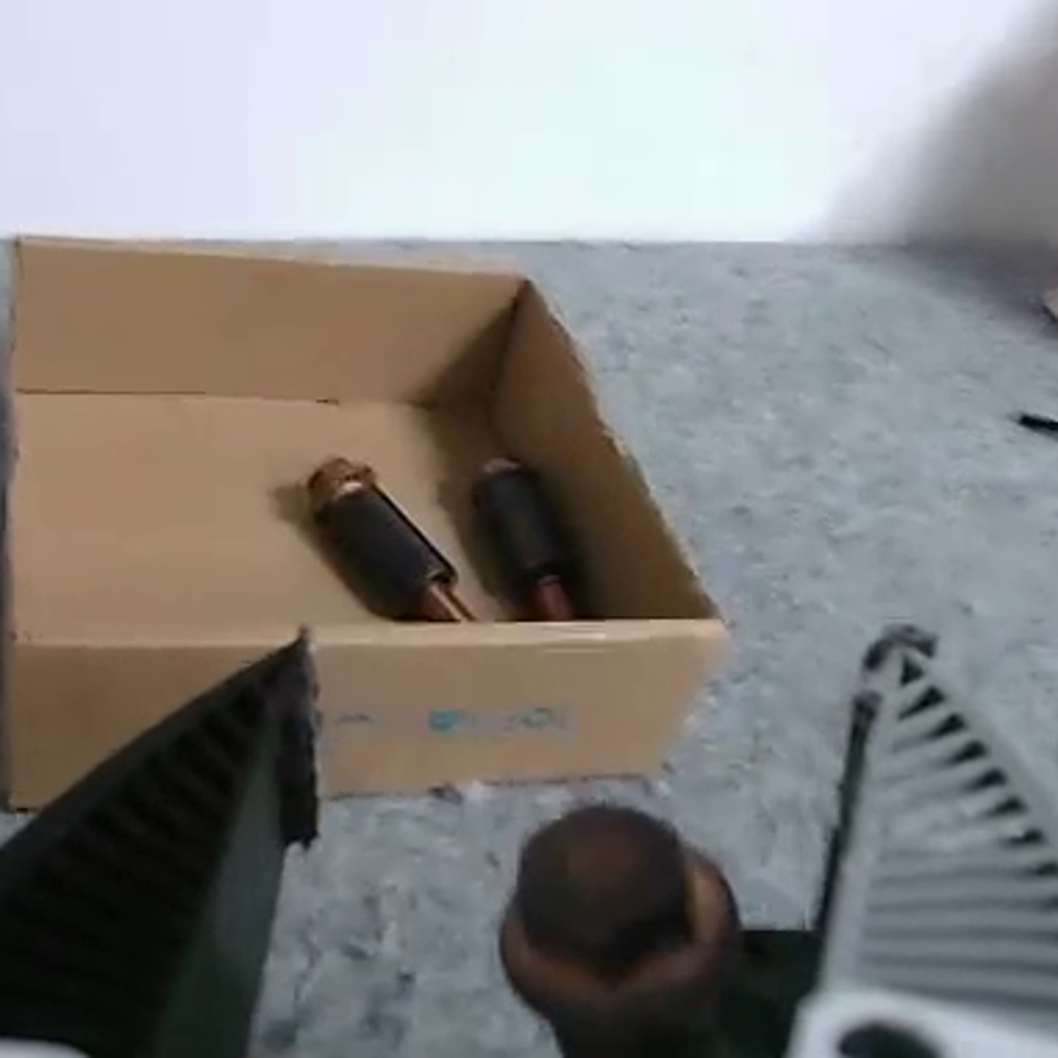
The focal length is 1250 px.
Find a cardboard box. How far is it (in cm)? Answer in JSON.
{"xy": [190, 381], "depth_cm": 37.4}
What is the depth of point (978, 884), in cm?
9.6
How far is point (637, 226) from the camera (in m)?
0.521
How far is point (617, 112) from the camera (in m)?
0.481
